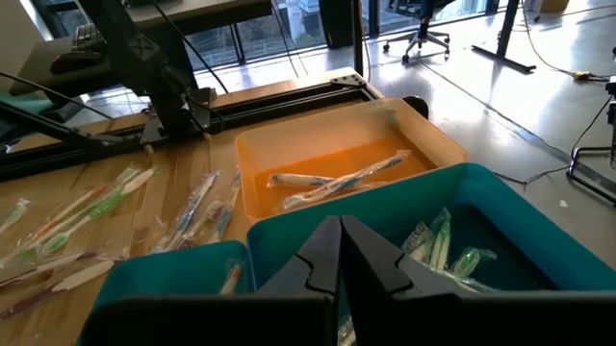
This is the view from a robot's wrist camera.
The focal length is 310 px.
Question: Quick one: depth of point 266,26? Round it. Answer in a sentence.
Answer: Point 266,26 appears at a camera distance of 335 cm.

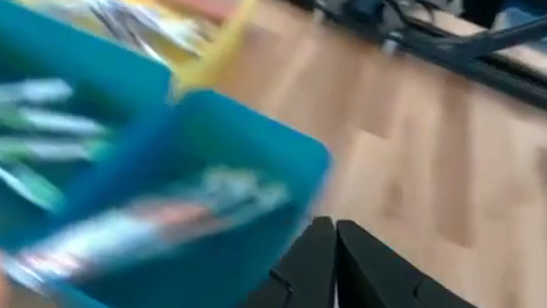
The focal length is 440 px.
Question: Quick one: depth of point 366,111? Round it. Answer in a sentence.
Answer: Point 366,111 appears at a camera distance of 50 cm.

